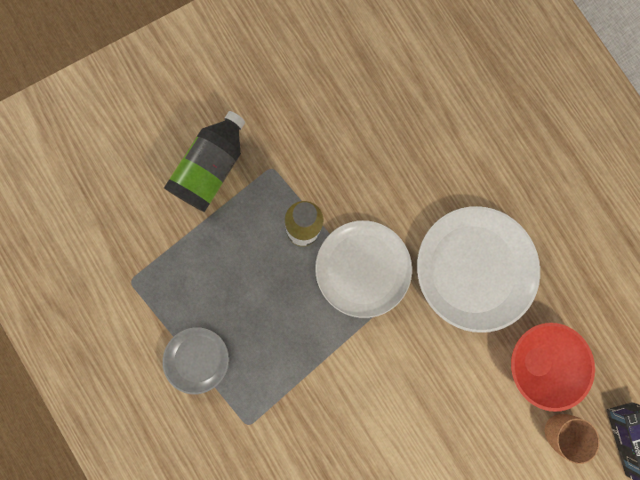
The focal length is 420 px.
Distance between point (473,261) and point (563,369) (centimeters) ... 21.8 cm
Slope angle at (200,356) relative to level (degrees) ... 0°
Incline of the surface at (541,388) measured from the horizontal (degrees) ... 40°
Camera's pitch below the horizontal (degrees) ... 83°
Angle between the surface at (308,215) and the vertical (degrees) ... 90°
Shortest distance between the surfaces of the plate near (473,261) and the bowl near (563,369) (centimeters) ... 2.1 cm
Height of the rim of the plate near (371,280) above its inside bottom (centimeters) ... 1.3 cm
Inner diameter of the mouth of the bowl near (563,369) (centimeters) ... 12.1 cm
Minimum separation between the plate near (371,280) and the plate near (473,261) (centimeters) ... 1.0 cm
